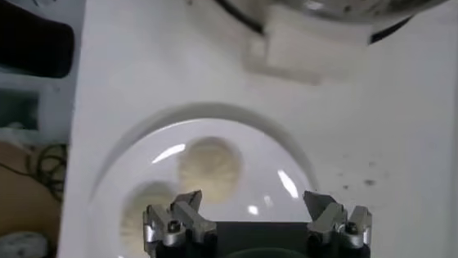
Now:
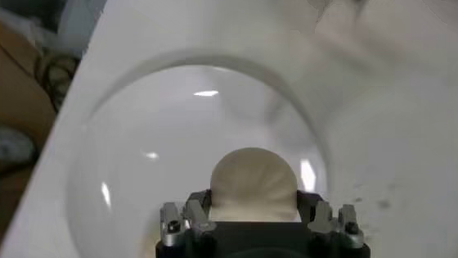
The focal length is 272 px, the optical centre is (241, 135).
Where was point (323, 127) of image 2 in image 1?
[291, 136]
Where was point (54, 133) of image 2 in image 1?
[63, 225]
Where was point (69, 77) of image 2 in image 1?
[61, 164]
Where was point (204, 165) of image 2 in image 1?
[201, 205]
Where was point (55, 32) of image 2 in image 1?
[36, 128]
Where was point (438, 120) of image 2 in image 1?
[387, 95]
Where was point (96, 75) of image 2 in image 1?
[84, 163]
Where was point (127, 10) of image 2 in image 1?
[93, 99]
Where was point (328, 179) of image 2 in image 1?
[310, 179]
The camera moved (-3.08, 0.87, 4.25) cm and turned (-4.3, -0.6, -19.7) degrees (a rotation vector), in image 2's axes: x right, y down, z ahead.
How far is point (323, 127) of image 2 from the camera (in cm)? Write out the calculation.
Match in image 1: (291, 136)
Lens distortion: small
Corrected for the turn = (291, 136) rotated by (4.3, 0.6, 19.7) degrees = (294, 133)
Parallax in x = 294 - 323 = -29 px
Pixels from centre = 294 - 241 = 53 px
Depth = (focal length * move right - pixels from centre * move ahead) / parallax = (272 * (-3.08) - 53 * 4.25) / (-29) = (-837.76 - 225.25) / (-29) = -1063.01 / (-29) = 36.7 cm
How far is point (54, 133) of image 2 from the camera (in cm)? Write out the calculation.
Match in image 1: (63, 225)
Lens distortion: small
Corrected for the turn = (63, 225) rotated by (4.3, 0.6, 19.7) degrees = (53, 140)
Parallax in y = 140 - 133 = 7 px, too small to triangulate
Depth by eye: about 32.3 cm
